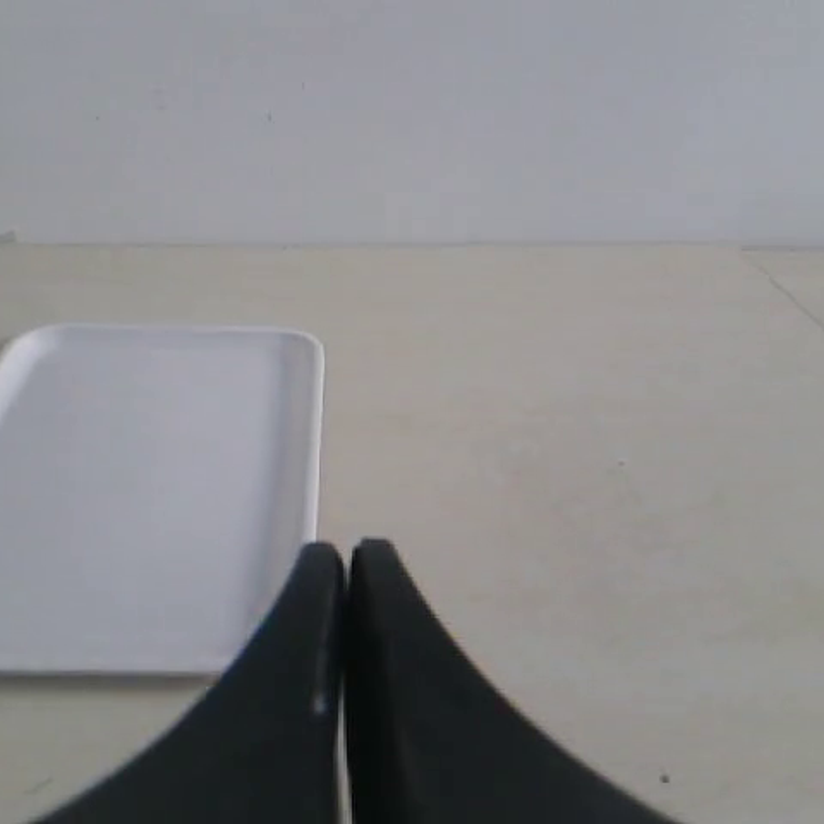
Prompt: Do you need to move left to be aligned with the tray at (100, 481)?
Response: yes

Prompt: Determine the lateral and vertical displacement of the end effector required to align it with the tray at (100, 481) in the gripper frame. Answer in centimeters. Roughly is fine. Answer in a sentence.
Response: To center the tray at (100, 481) on the tool axis, the gripper moves 12 cm to the left and 13 cm down.

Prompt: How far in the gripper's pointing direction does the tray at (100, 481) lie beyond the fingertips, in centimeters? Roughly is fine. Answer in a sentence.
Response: To be level with the tray at (100, 481), the gripper must still advance 28 cm.

